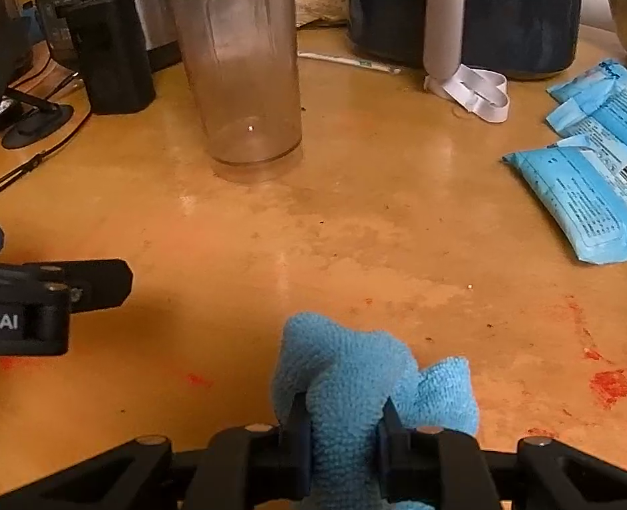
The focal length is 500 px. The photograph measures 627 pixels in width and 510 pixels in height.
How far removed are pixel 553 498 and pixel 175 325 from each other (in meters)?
0.237

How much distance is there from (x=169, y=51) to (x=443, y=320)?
0.468 metres

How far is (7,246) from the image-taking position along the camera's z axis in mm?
342

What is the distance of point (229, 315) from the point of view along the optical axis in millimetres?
273

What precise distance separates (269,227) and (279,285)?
5.3 cm

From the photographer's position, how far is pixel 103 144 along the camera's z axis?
17.38 inches

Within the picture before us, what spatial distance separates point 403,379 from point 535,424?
119mm

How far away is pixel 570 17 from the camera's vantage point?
0.426 m

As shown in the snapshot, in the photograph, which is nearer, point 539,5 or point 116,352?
point 116,352

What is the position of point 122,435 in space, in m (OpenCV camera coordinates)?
(-0.096, 0.088, 0.222)

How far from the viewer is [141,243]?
32.6cm

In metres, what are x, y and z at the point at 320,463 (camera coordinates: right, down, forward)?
(0.001, 0.050, 0.112)

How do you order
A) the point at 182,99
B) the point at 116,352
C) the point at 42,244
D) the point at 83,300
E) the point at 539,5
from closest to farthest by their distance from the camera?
the point at 83,300, the point at 116,352, the point at 42,244, the point at 539,5, the point at 182,99

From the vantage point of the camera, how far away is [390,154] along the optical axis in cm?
37.8

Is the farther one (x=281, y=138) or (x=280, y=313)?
(x=281, y=138)

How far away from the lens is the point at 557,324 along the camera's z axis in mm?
247

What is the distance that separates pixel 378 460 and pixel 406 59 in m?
0.467

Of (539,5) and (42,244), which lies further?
(539,5)

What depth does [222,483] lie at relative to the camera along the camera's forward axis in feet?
0.245

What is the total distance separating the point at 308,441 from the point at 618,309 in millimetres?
229

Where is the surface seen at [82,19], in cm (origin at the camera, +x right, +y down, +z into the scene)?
(-23.2, -23.7, 41.6)

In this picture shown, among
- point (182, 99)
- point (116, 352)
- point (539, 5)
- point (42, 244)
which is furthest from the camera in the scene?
point (182, 99)

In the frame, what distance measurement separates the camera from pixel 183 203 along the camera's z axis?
1.168 feet
